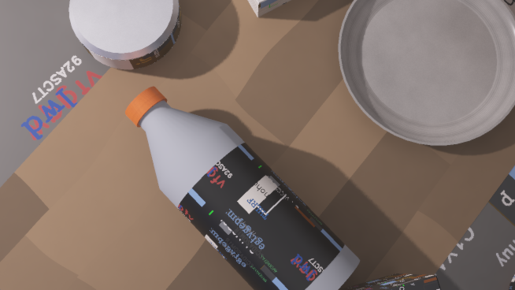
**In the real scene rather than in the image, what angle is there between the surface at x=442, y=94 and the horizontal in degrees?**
0 degrees

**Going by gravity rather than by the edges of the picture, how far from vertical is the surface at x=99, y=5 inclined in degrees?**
90 degrees

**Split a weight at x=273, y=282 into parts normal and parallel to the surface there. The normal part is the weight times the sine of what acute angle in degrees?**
51 degrees

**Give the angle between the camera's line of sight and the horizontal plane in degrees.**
80 degrees

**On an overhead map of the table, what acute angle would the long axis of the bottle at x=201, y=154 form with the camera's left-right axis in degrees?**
46 degrees

